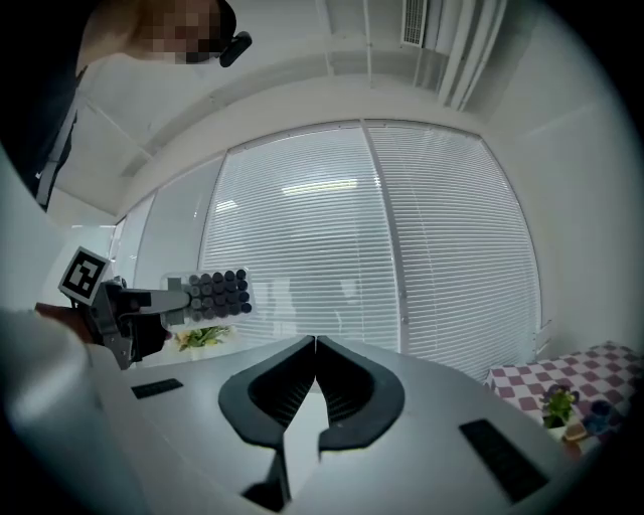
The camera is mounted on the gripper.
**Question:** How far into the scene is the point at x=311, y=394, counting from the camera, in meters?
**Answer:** 0.458 m

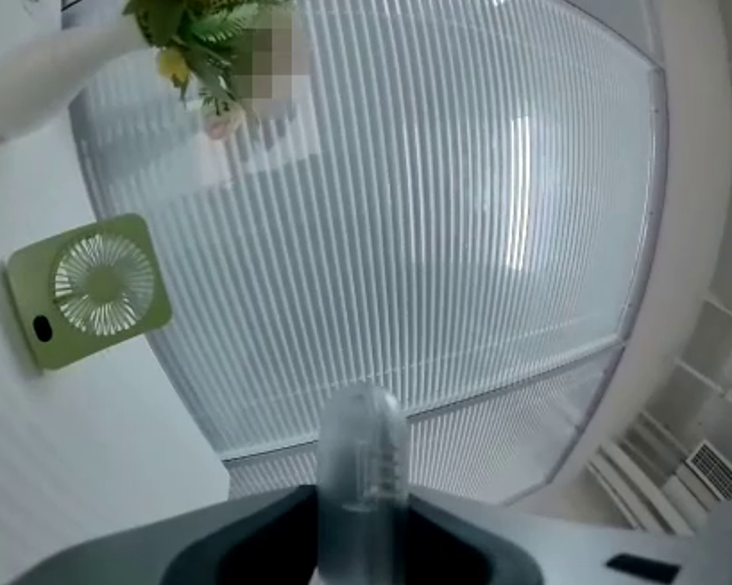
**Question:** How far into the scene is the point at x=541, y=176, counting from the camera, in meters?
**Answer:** 0.563 m

